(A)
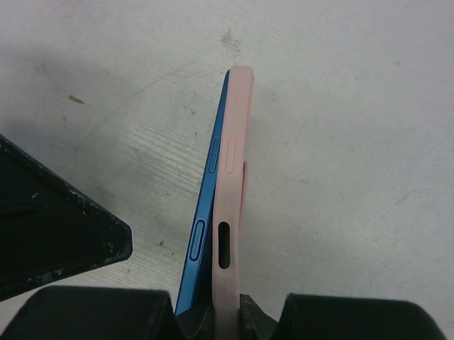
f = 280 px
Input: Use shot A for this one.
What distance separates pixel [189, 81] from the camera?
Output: ~19.2 cm.
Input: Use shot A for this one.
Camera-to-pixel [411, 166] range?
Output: ~20.7 cm.
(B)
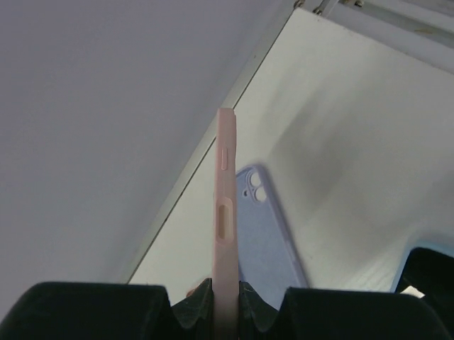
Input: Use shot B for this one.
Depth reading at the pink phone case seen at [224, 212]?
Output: ~12.0 cm.
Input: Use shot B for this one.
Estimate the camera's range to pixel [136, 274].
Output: ~43.5 cm.
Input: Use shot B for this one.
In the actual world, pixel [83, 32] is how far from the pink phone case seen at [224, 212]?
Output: ~22.7 cm.
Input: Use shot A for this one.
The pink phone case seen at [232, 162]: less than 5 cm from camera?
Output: Nope.
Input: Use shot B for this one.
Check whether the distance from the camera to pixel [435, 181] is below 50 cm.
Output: Yep.
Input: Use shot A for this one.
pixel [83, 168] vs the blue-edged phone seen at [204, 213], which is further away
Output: Pixel [83, 168].
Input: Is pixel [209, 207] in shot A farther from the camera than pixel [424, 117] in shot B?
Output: Nope.
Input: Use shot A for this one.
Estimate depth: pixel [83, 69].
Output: ~18.7 cm.
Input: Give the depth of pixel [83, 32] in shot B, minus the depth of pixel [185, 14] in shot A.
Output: 5.9 cm.
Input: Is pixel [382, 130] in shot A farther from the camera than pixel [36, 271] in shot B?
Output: Nope.
